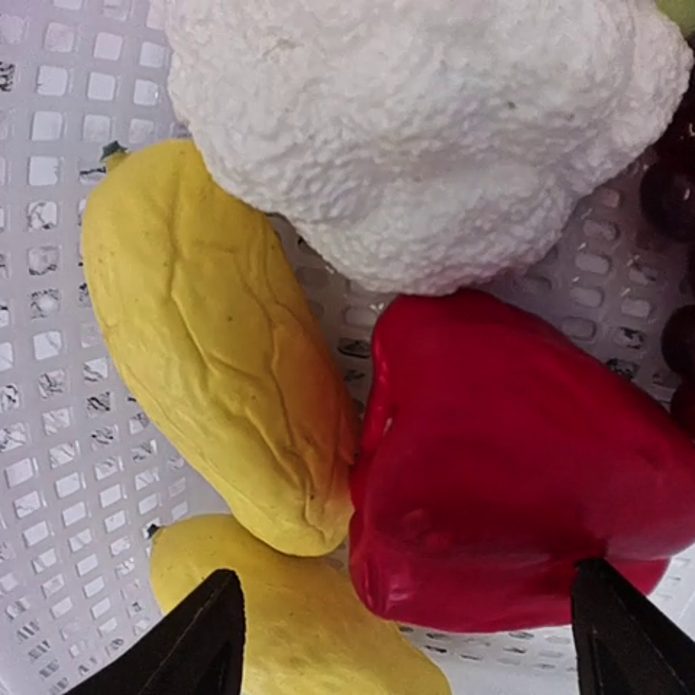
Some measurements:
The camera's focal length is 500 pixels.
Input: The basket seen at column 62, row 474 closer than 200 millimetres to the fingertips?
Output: Yes.
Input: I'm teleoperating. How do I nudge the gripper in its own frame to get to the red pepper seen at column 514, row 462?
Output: Right 20 millimetres, up 28 millimetres, forward 10 millimetres.
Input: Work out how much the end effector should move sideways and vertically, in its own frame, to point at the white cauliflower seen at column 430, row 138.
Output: Right 3 millimetres, up 84 millimetres.
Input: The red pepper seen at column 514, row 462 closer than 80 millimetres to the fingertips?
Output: Yes.
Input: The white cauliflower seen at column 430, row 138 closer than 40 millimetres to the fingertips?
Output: No.
